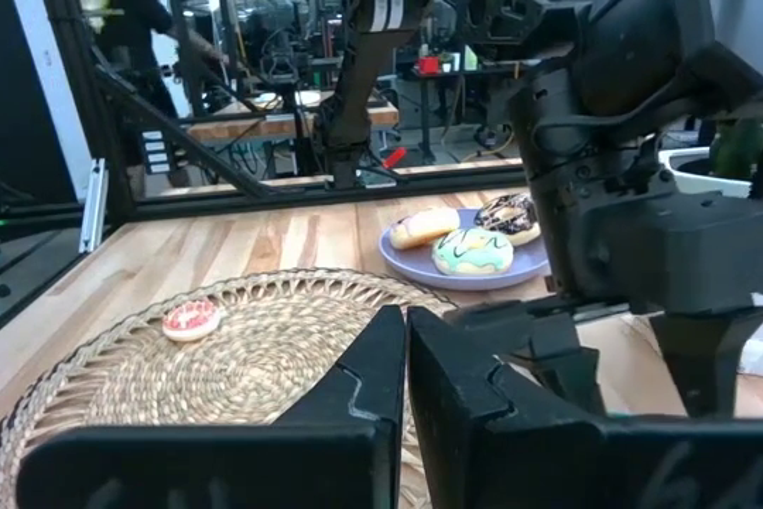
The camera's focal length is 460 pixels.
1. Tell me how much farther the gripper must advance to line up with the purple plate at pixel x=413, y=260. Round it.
15 in
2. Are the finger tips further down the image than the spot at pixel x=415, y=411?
no
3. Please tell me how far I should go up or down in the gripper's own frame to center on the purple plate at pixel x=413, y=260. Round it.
down 5 in
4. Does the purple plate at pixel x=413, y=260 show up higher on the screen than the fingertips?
yes
